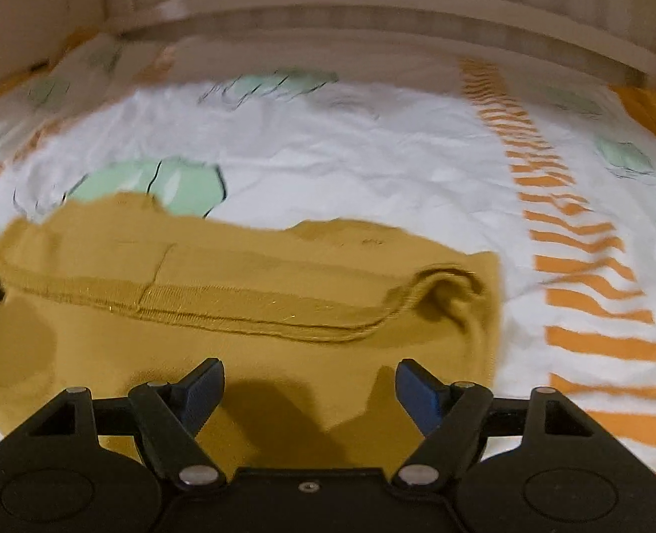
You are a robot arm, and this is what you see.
Could you figure out which of the surface at <371, 27> and the surface at <453, 89> is farther away? Return JSON.
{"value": "surface at <371, 27>"}
Does the camera see the surface at <91, 459> at a greater distance than the surface at <310, 12>? Return JSON.
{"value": false}
Can you tell me which is farther away, the surface at <186, 105> or the surface at <559, 508>? Return JSON.
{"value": "surface at <186, 105>"}
